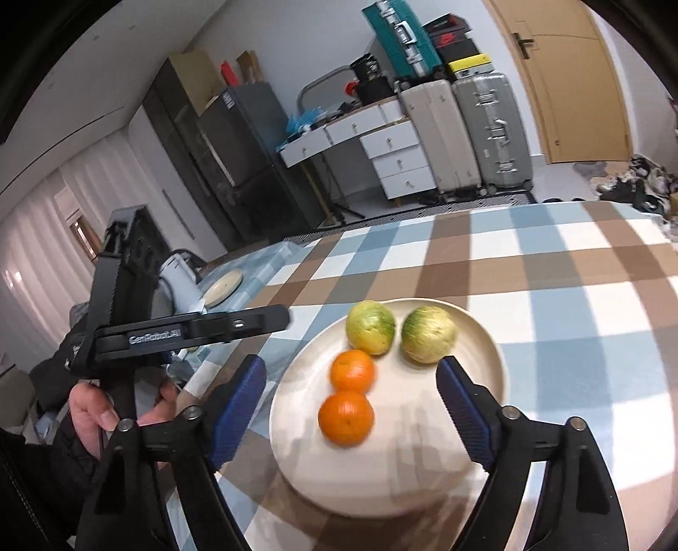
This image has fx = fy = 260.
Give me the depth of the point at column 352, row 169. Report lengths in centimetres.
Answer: 210.5 centimetres
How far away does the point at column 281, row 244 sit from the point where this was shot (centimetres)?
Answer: 100.5 centimetres
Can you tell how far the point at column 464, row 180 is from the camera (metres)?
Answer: 1.401 metres
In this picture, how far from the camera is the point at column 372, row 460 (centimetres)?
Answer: 16.7 centimetres
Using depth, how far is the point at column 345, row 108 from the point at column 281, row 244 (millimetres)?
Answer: 1280 millimetres
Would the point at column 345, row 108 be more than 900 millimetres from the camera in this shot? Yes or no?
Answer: Yes
